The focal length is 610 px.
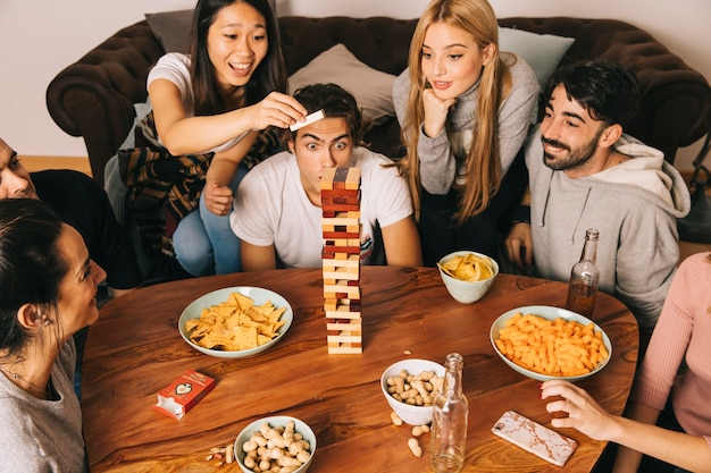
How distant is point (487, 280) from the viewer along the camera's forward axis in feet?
4.84

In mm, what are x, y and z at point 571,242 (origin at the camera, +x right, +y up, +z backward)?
(698, -18, -1961)

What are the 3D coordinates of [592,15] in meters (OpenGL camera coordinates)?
(1.38, 1.29, -3.53)

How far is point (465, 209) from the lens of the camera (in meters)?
2.21

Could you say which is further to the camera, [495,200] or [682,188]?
[495,200]

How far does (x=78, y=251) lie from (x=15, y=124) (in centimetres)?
332

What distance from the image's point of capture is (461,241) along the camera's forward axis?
7.69 feet

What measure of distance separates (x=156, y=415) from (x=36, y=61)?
3386mm

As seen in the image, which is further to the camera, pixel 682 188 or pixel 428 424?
pixel 682 188

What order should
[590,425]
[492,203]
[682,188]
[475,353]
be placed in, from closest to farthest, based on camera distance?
[590,425] → [475,353] → [682,188] → [492,203]

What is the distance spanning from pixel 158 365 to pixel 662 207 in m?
1.43

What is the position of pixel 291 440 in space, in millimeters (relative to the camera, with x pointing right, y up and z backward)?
(-114, -364, -1081)

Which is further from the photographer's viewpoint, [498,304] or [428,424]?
[498,304]

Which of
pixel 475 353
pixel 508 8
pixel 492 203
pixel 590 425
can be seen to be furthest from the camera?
pixel 508 8

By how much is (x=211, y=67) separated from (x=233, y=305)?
1.01 meters

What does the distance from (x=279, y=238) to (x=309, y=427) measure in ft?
3.09

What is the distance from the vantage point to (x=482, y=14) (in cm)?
195

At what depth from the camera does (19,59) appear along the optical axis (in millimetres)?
3805

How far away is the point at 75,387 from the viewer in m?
1.49

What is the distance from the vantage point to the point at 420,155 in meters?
2.11

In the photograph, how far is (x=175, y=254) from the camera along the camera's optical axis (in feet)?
8.01

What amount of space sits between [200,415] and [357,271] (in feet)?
1.39

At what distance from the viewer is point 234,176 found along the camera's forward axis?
7.36ft
